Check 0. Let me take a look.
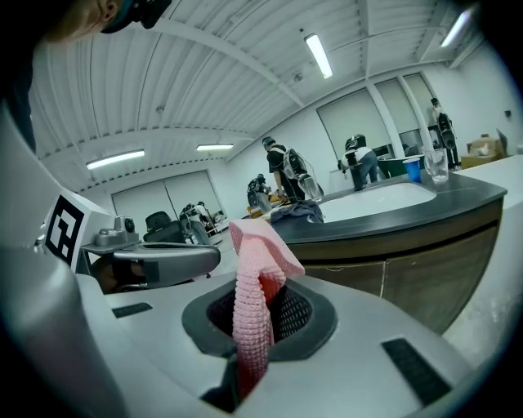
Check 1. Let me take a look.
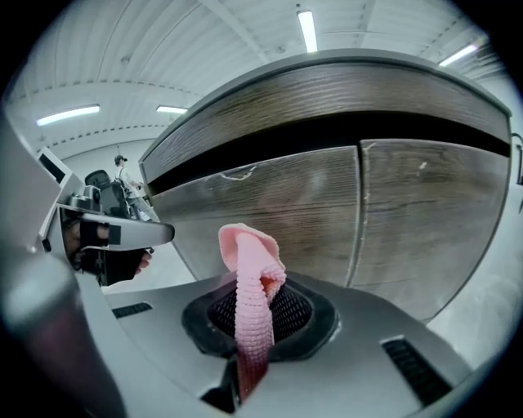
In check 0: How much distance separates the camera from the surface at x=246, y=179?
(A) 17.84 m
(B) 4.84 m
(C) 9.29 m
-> (B) 4.84 m
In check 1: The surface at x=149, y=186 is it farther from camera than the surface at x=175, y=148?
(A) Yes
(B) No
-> (A) Yes
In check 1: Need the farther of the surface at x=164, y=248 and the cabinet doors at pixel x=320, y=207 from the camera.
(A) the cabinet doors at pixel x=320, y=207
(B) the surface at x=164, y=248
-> (B) the surface at x=164, y=248
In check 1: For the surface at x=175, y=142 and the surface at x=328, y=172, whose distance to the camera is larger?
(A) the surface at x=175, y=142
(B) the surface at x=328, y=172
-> (A) the surface at x=175, y=142
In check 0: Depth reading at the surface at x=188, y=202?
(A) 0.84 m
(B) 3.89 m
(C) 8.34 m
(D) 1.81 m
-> (B) 3.89 m
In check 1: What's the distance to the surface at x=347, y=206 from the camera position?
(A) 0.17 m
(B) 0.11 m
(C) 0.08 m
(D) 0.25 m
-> (B) 0.11 m
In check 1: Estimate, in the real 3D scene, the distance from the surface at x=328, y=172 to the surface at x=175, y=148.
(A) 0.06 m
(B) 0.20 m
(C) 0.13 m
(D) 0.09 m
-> (B) 0.20 m
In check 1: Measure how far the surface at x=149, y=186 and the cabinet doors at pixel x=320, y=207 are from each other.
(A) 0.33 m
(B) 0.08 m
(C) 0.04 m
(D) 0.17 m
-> (A) 0.33 m
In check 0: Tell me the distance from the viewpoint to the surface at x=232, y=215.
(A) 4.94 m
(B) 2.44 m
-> (A) 4.94 m
